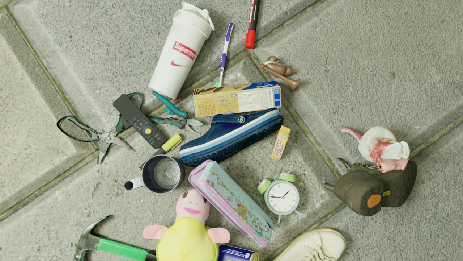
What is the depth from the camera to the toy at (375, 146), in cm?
72.3
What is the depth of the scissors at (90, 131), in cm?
81.2
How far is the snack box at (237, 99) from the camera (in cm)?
79.0
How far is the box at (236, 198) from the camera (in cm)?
71.3
